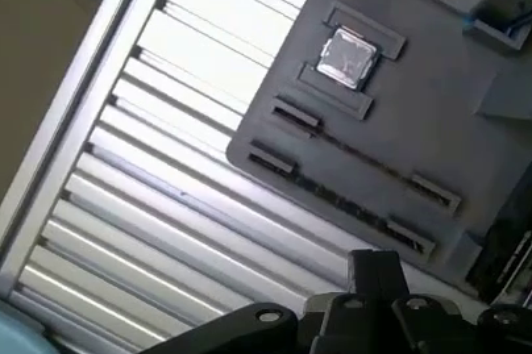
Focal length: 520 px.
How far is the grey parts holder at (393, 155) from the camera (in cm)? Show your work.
Real size ≈ 16.7 cm
Opposite edges: (352, 231), (464, 24)
Apparent size = √((464 − 352)² + (231 − 24)²) = 235 px
Depth = focal length × real size ÷ apparent size = 520 × 16.7 ÷ 235 = 37.0 cm
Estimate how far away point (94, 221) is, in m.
0.385
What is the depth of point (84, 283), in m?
0.387
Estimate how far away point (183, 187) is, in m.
0.382
